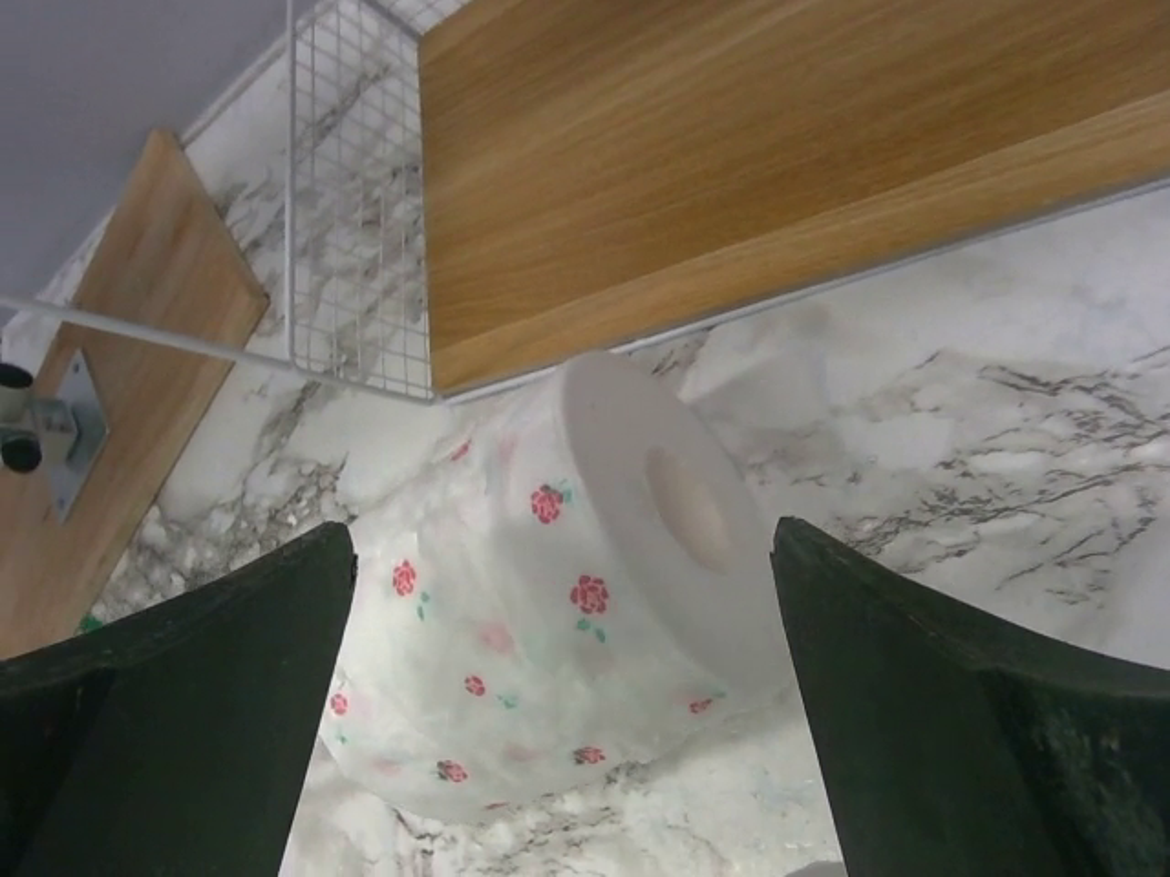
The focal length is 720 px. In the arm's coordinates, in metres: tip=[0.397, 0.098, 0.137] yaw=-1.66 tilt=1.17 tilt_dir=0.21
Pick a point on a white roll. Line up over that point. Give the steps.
White roll: pixel (567, 607)
Going straight down, the gripper lands at: (583, 539)
Offset right in the picture ≈ -0.007 m
Offset up in the picture ≈ -0.015 m
Picture right, in the arm's axes = (cos(yaw), sin(yaw)) = (cos(-1.66), sin(-1.66)) = (-0.089, -0.996)
Picture up, in the arm's axes = (-sin(yaw), cos(yaw)) = (0.996, -0.089)
Move = offset right · picture right + offset up · picture up = -0.007 · (-0.089, -0.996) + (-0.015) · (0.996, -0.089) = (-0.014, 0.008) m
New position = tip + move = (0.397, 0.098) + (-0.014, 0.008) = (0.383, 0.106) m
Distance to move = √((-0.014)² + 0.008²) = 0.016 m
Lined up before the move (within 0.02 m)? 0.016 < 0.02, so yes
